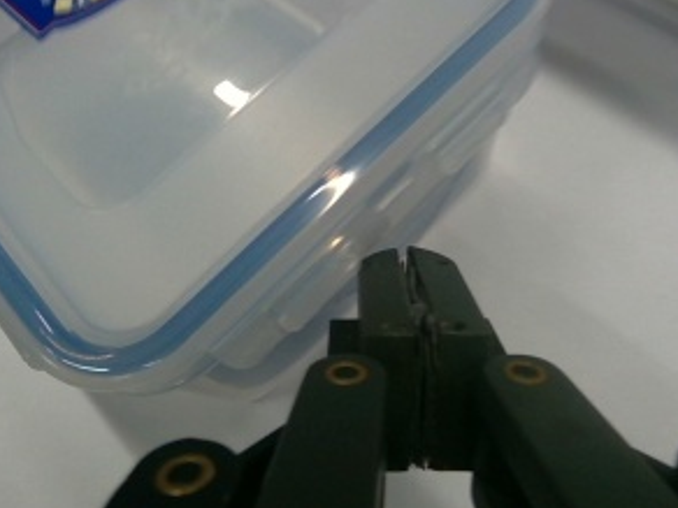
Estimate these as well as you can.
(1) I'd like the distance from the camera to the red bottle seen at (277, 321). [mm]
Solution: can't see any red bottle
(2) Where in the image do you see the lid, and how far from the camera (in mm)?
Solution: (156, 158), 183 mm
